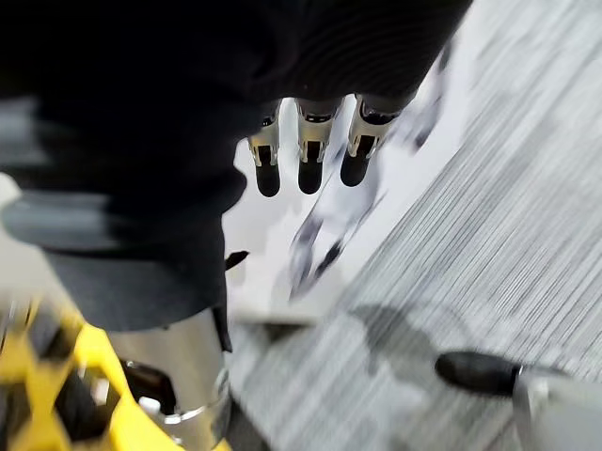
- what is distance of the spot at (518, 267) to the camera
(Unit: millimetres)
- Estimated at 470 mm.
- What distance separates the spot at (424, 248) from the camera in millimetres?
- The camera is 537 mm from the spot at (424, 248).
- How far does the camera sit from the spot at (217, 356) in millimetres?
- About 92 mm.
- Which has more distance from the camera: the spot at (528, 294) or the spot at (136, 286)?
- The spot at (528, 294) lies farther out.
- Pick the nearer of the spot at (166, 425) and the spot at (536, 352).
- I'd say the spot at (166, 425).
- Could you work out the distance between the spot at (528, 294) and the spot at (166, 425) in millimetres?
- ~558 mm
